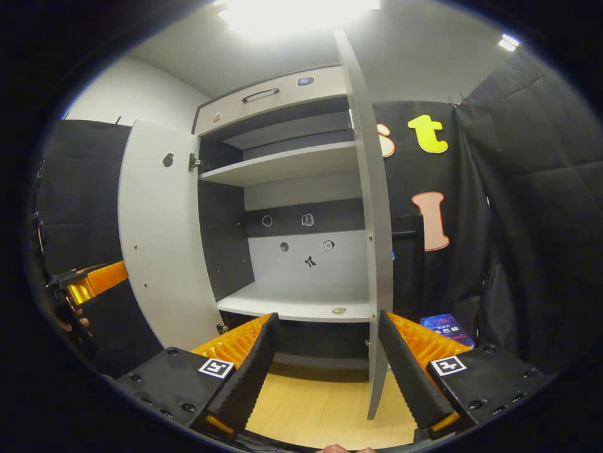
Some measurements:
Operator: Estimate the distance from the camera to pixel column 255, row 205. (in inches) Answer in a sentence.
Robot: Pixel column 255, row 205 appears at a camera distance of 28.7 inches.
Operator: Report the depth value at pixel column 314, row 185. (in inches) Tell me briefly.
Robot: Pixel column 314, row 185 sits 26.5 inches from the camera.
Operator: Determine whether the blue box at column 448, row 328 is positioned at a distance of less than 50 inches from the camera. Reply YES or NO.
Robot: YES
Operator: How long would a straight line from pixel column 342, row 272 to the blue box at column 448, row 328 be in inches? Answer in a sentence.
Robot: A string stretched from pixel column 342, row 272 to the blue box at column 448, row 328 would measure 18.1 inches.
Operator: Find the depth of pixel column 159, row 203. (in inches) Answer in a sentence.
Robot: The distance between the lens and pixel column 159, row 203 is 15.1 inches.
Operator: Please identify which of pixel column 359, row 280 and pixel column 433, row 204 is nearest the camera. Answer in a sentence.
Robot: Pixel column 359, row 280 and pixel column 433, row 204 differ in depth, and the closer of them is pixel column 359, row 280.
